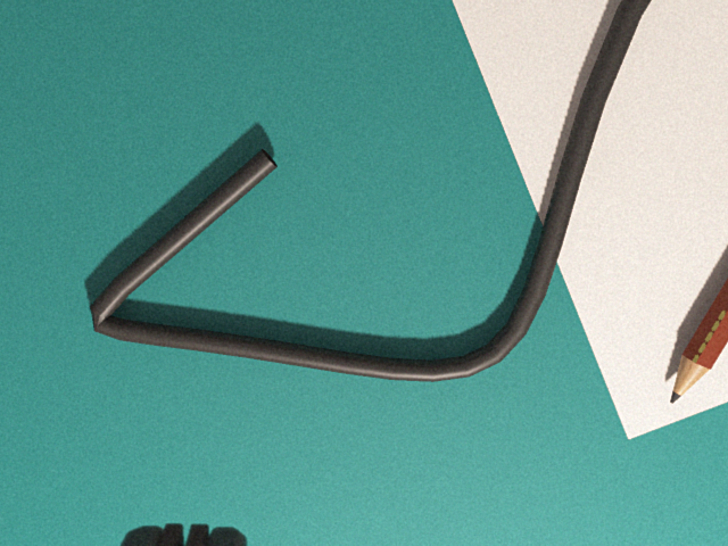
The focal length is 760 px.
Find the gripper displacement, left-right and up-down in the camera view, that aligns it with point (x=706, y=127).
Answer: Right 0.108 m / up 0.042 m
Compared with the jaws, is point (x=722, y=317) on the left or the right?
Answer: Right
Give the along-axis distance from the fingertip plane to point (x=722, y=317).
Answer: 0.094 m
